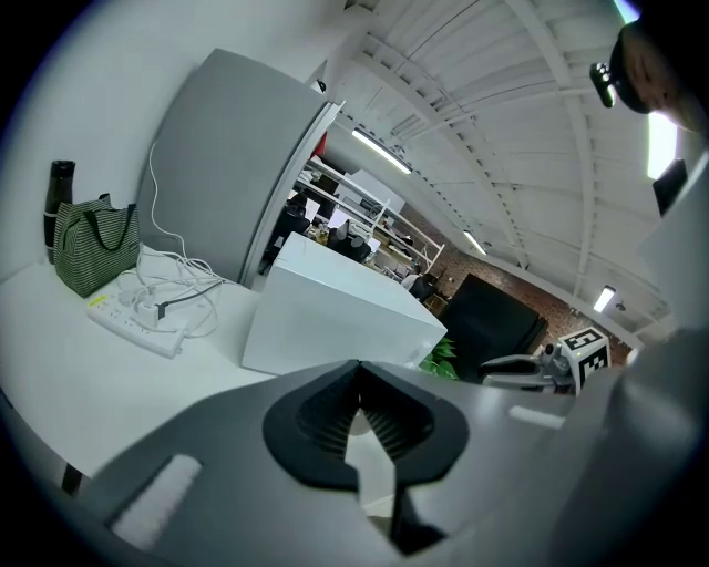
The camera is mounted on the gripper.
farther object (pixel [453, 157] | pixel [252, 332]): pixel [453, 157]
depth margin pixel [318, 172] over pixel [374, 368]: 3.23m
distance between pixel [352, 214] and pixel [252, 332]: 3.34m
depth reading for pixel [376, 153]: 3.20m
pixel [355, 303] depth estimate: 0.29m
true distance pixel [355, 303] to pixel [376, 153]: 4.13m
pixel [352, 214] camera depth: 3.27m
